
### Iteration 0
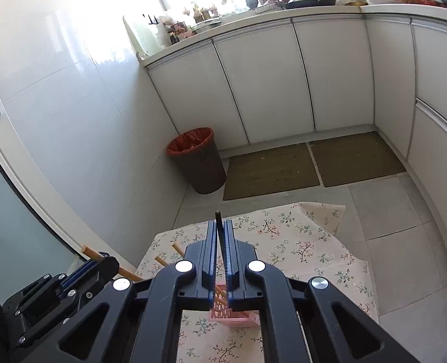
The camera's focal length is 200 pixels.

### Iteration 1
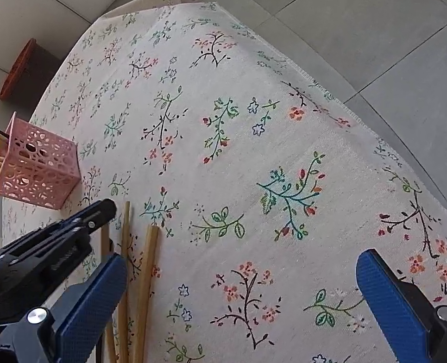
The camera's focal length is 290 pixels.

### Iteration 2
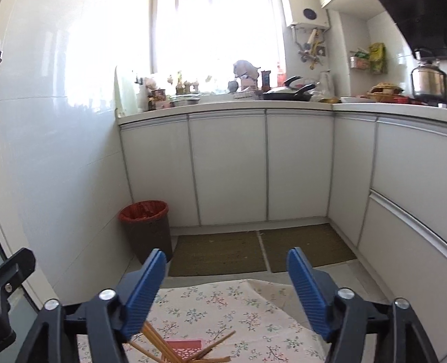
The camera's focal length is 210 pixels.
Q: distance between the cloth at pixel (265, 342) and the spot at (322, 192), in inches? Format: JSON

{"estimate_in": 40.1}

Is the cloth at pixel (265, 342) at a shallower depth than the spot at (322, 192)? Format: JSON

{"estimate": true}

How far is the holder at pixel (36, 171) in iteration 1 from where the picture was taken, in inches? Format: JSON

{"estimate_in": 10.9}

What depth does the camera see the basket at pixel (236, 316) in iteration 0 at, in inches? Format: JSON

{"estimate_in": 11.8}

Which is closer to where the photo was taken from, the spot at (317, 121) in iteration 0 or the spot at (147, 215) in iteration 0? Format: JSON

{"estimate": "spot at (147, 215) in iteration 0"}

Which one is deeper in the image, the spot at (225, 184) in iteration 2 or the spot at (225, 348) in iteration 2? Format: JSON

{"estimate": "spot at (225, 184) in iteration 2"}

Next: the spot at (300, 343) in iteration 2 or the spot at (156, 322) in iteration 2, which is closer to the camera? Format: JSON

{"estimate": "spot at (300, 343) in iteration 2"}

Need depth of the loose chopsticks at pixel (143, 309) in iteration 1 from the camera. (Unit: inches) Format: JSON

{"estimate_in": 8.4}

